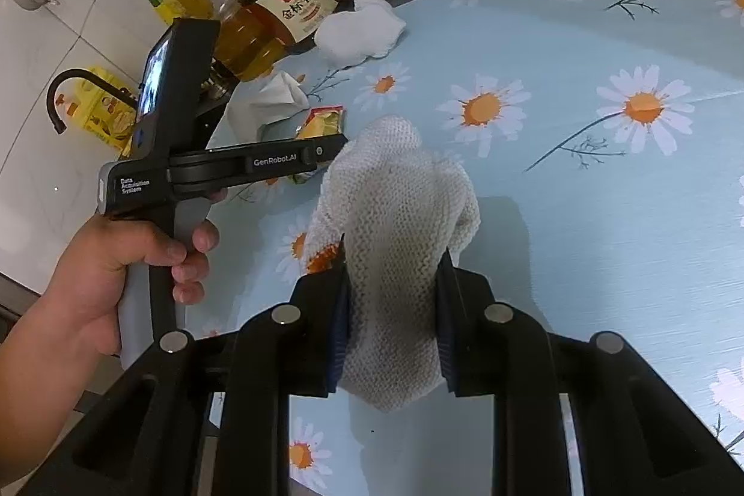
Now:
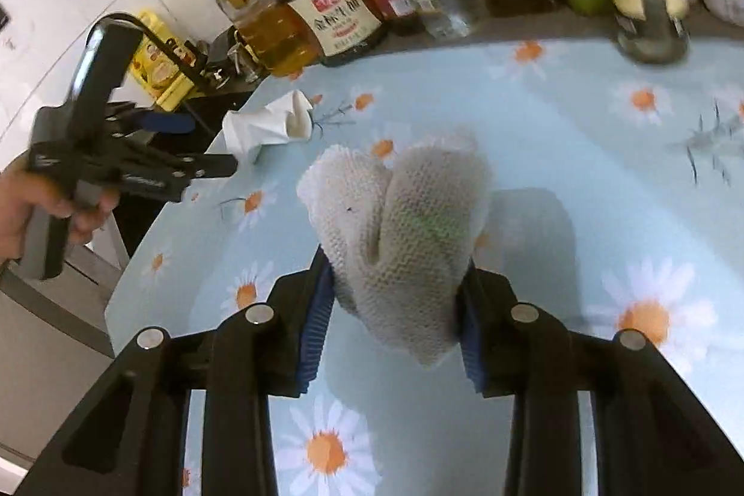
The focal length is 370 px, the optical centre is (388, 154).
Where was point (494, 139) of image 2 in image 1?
[476, 44]
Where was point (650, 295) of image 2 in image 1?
[636, 90]
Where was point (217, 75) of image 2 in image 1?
hidden
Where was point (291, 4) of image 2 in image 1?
[258, 1]
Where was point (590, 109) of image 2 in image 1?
[539, 3]
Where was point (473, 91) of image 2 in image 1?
[443, 21]
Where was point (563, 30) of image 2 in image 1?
out of view
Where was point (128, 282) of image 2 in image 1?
hidden
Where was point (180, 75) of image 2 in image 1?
hidden
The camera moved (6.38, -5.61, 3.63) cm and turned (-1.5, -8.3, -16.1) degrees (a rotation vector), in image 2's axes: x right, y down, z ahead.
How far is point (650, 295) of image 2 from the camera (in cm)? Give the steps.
In image 1: (636, 90)
Lens distortion: too large to triangulate
Estimated depth: about 11.9 cm
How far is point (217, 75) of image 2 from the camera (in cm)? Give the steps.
In image 1: hidden, so can't triangulate
Estimated depth: about 70.0 cm
